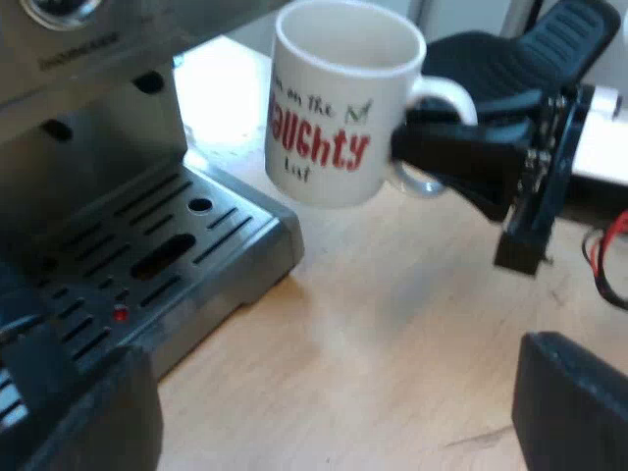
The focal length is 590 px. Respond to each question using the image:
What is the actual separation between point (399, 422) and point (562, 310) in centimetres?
18.9

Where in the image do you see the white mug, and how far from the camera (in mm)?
(334, 108), 300 mm

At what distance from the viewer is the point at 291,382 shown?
430 millimetres

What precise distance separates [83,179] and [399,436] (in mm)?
288

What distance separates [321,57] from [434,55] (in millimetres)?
841

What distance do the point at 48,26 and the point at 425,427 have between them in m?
0.33

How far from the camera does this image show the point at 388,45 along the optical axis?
343 millimetres

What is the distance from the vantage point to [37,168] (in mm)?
390

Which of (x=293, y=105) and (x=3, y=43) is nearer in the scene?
(x=3, y=43)

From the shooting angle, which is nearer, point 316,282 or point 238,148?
point 316,282

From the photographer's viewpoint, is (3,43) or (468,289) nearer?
(3,43)

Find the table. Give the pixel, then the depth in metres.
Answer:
(393, 324), 0.478 metres

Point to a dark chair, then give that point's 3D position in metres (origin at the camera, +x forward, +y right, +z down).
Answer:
(530,49), at (1.188, 0.412, -0.398)

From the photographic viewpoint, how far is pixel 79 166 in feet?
1.38

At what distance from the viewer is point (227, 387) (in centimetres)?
42.1

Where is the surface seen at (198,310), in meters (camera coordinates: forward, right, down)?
(0.408, -0.084, 0.041)

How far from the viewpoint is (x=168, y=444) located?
1.270ft

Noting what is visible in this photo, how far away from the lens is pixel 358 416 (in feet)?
1.37

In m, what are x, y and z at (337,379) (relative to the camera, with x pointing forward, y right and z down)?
(0.436, 0.011, 0.094)

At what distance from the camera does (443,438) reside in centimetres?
41.3
